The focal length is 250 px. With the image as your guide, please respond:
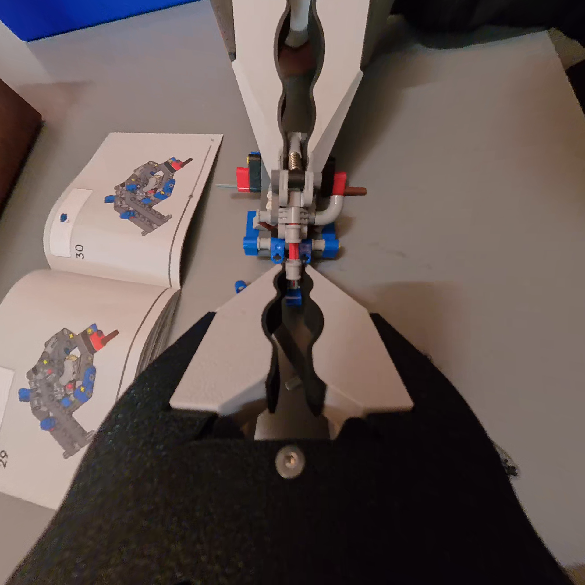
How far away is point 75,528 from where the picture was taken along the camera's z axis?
0.145ft

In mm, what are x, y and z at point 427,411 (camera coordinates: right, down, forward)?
(35, 31, 63)

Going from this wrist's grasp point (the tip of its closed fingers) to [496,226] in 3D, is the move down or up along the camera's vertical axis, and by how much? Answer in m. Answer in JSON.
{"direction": "up", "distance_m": 0.028}

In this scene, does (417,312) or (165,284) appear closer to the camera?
(417,312)

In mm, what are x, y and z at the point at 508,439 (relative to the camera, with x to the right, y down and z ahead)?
(111, 75, 126)

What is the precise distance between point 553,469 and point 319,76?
0.22 metres

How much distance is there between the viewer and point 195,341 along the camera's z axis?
0.274 ft

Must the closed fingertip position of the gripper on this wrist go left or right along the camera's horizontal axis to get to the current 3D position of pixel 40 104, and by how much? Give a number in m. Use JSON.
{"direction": "left", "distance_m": 0.241}

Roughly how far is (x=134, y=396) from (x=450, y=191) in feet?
0.67

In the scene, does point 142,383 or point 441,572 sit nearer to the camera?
point 441,572

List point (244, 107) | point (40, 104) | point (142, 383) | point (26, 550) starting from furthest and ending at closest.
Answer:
point (40, 104) > point (244, 107) > point (26, 550) > point (142, 383)

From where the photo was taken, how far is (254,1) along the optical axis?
0.362ft

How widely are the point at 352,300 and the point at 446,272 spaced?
3.43 inches

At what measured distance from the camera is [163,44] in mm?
240

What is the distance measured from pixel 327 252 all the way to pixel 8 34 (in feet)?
1.45

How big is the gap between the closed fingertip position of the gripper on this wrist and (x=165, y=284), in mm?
88

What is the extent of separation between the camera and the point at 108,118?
220 millimetres

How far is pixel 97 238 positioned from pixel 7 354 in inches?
3.42

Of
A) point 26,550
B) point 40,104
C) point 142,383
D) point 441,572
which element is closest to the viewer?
point 441,572

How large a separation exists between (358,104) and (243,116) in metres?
0.09

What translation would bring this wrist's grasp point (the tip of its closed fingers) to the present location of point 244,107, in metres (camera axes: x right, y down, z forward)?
(-0.041, -0.142, 0.055)

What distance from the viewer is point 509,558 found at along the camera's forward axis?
1.53 inches

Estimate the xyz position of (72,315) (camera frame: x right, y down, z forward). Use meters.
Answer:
(-0.136, 0.014, 0.152)

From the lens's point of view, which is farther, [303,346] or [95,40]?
[95,40]

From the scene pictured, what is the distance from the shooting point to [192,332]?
3.41 inches

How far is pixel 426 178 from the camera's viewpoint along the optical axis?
6.73 inches

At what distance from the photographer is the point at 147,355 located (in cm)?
14.8
